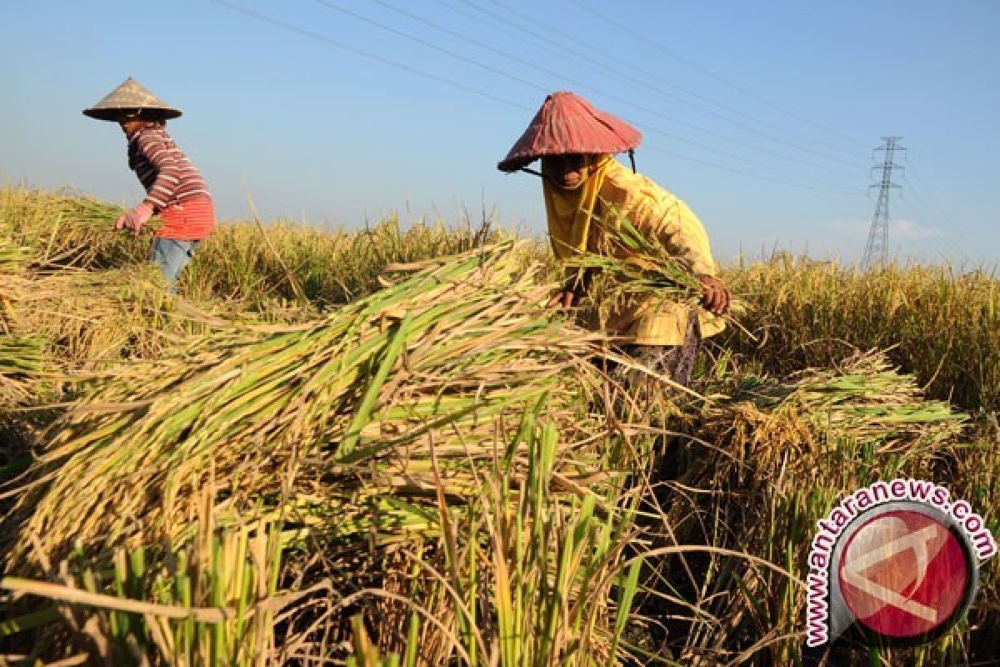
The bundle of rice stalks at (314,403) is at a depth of 1.99 metres.
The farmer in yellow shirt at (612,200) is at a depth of 3.27 metres.
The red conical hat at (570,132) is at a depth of 3.18 metres.
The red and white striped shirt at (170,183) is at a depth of 4.81 metres.
